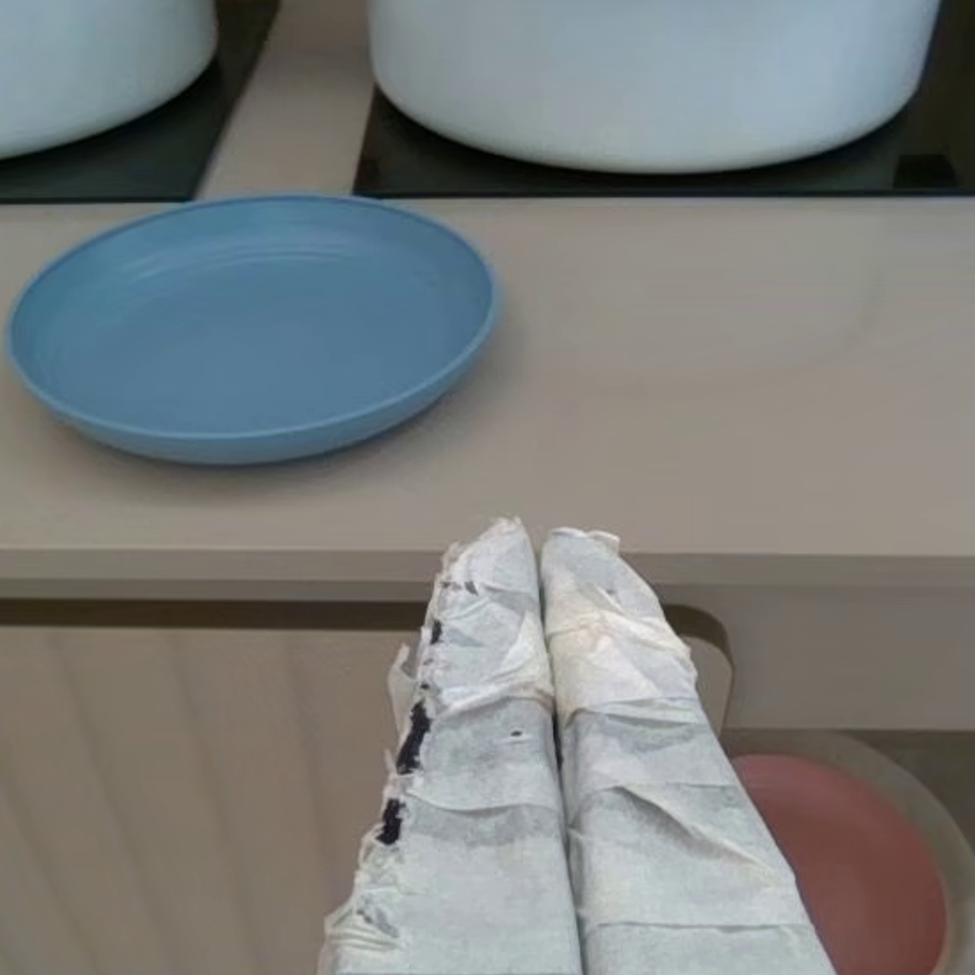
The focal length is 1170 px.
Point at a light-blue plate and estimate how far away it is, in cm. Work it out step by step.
Location: (255, 328)
Opposite edges: (6, 350), (498, 312)
Size in the image = sqrt((498 - 6)^2 + (350 - 312)^2) = 493 px
Real size ≈ 19.5 cm
Depth = focal length * real size / size in the image = 1170 * 19.5 / 493 = 46.3 cm
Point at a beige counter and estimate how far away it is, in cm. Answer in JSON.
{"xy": [901, 394], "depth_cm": 46.4}
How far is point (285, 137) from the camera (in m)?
0.644
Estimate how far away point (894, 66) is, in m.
0.599
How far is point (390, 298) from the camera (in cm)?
50.6
